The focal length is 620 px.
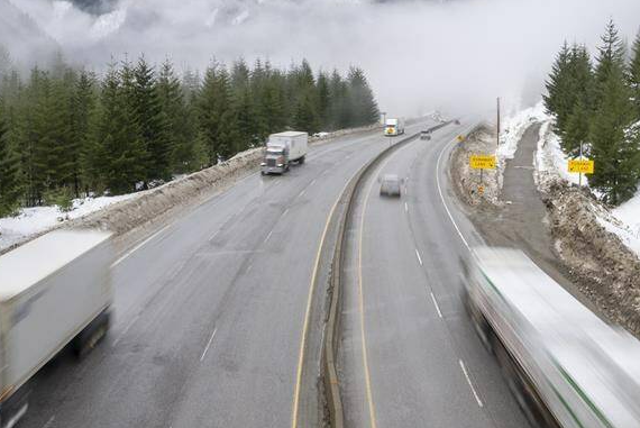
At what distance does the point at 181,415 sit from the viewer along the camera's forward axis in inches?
662

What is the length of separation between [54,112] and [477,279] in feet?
176

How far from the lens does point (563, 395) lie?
44.5 ft

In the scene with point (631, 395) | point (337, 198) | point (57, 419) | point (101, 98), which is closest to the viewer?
point (631, 395)

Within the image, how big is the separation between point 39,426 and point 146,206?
24.3 meters

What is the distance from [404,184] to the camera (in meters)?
54.5

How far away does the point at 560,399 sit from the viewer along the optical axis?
13753mm

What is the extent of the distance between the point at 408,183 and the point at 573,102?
33352 mm

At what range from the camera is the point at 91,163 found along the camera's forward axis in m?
57.6

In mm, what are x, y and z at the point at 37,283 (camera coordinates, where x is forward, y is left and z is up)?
(15765, 6871, -1605)

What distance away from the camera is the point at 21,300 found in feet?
49.4

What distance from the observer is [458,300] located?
2560 cm

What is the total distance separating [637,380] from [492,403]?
19.0 ft

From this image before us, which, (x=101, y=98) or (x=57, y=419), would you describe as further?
(x=101, y=98)

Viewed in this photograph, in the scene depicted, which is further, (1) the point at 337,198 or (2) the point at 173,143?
(2) the point at 173,143

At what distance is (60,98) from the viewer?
64.8 meters

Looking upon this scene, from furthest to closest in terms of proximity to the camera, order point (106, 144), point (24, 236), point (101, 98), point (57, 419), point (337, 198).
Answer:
point (101, 98)
point (106, 144)
point (337, 198)
point (24, 236)
point (57, 419)

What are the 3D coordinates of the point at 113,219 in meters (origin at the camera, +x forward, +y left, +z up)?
(35.64, 11.50, -0.12)

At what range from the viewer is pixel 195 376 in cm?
1889

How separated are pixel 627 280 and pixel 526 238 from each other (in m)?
9.53

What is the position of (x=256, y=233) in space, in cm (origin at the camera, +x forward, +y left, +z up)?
(3575, 352, -90)

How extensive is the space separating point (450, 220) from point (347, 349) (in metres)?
21.4
